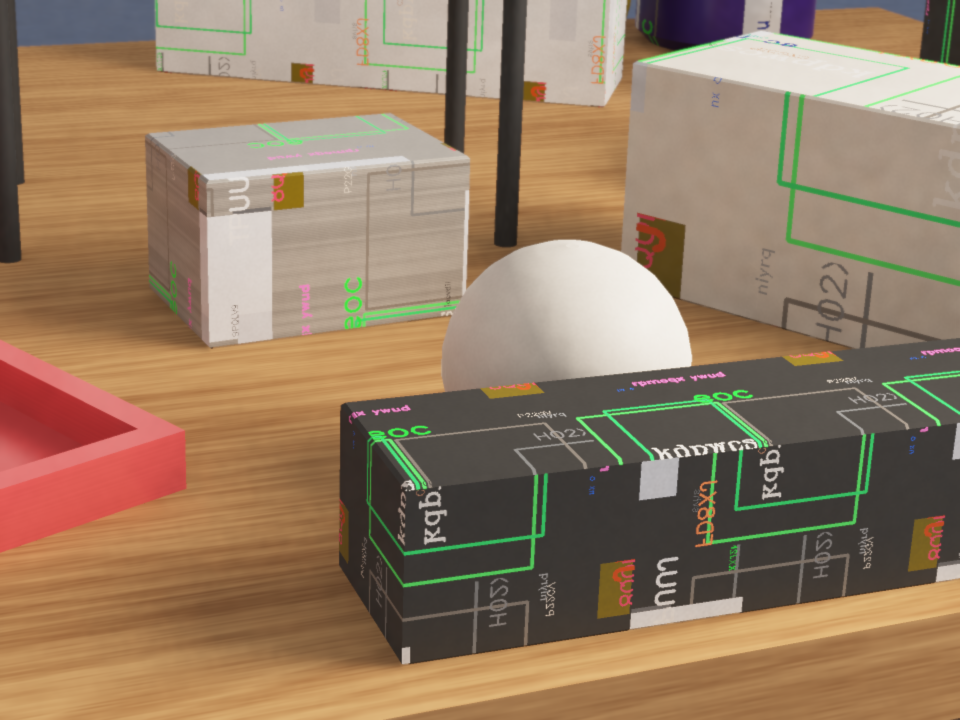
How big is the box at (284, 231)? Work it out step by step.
Actual size ≈ 9.3 cm
Opposite edges: (148, 243), (467, 216)
Apparent size = sqrt((467 - 148)^2 + (243 - 216)^2) = 320 px
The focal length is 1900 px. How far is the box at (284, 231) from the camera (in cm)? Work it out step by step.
Depth = focal length * actual size / apparent size = 1900 * 9.3 / 320 = 55.2 cm
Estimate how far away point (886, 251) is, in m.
0.52
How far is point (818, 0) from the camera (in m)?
4.49
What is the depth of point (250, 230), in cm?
50.7
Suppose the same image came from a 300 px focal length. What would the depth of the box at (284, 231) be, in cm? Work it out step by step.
Depth = focal length * actual size / apparent size = 300 * 9.3 / 320 = 8.7 cm
